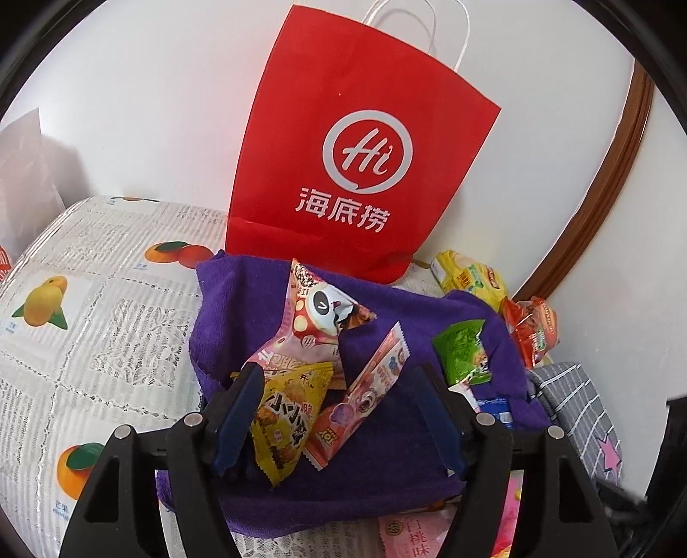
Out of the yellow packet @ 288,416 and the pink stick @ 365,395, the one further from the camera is the pink stick.
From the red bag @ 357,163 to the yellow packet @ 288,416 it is 21.2 cm.
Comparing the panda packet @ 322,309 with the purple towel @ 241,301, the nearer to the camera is the panda packet.
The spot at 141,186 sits 28.2 cm from the camera.
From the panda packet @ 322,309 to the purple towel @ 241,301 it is 7.7 cm.
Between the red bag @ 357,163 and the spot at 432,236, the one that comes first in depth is the red bag @ 357,163.
